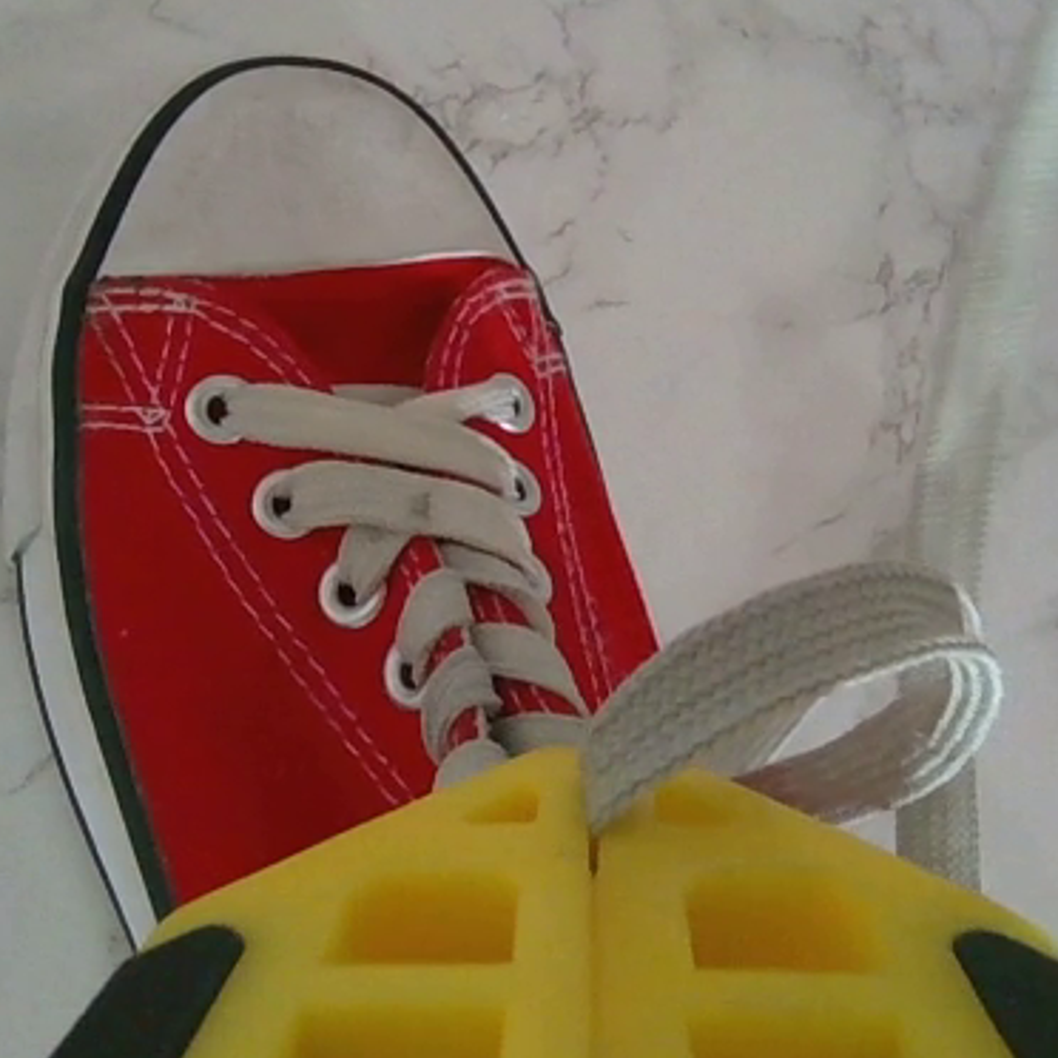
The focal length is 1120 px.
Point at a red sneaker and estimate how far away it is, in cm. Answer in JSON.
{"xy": [322, 567], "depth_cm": 15.1}
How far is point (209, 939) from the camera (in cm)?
6.4
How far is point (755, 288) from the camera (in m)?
0.280
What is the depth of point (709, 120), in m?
0.307
